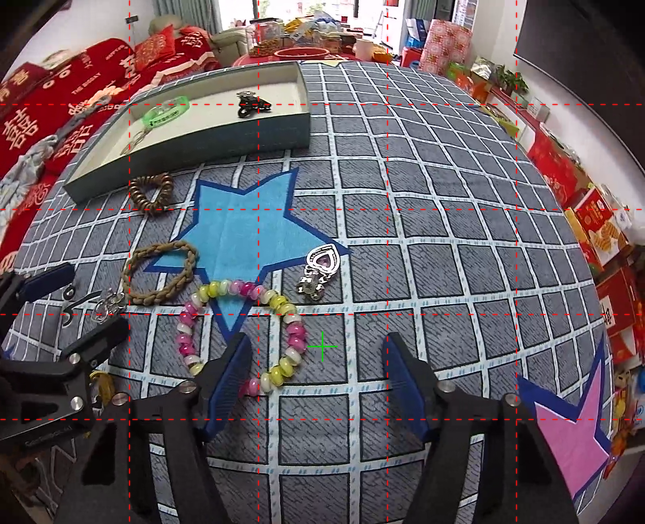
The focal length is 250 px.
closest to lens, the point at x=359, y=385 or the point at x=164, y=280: The point at x=359, y=385
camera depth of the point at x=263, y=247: 151 millimetres
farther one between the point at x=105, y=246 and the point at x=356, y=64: The point at x=356, y=64
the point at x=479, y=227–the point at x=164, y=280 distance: 231 millimetres
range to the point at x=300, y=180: 176 millimetres
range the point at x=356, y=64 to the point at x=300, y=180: 403 millimetres
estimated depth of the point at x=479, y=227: 160 millimetres
